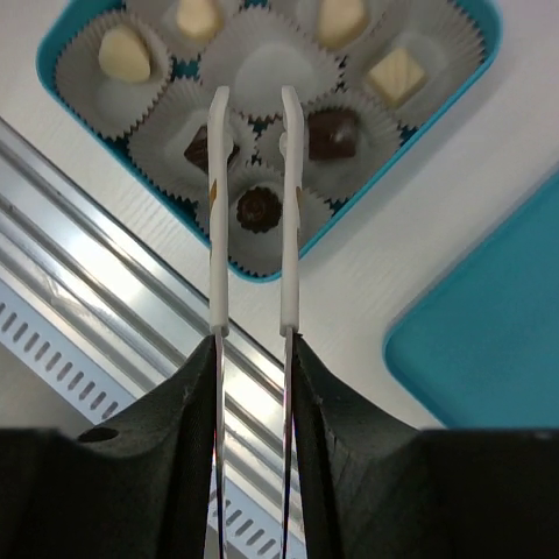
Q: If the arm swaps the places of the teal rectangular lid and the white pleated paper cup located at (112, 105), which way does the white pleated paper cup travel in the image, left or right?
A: Right.
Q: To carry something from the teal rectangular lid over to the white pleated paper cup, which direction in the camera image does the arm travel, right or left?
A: Left.
